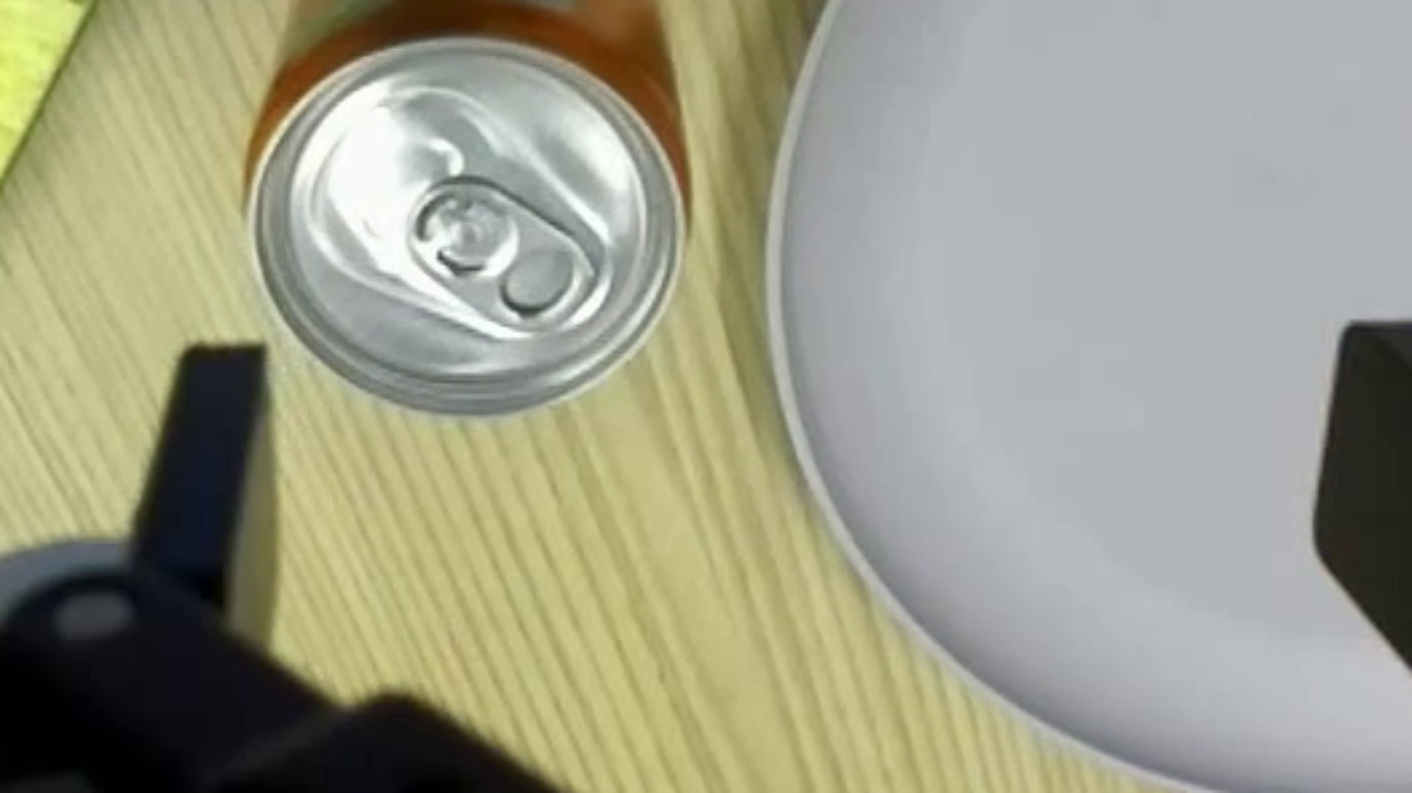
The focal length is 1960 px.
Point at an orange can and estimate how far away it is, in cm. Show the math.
Pixel: (470, 148)
Edges: (253, 144), (674, 79)
Size in the image = √((674 - 253)² + (144 - 79)²) = 426 px
Real size ≈ 5.2 cm
Distance = focal length · real size / size in the image = 1960 · 5.2 / 426 = 23.9 cm
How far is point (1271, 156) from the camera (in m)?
0.34
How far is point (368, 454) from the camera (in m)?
0.38
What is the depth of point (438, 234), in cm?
23.7
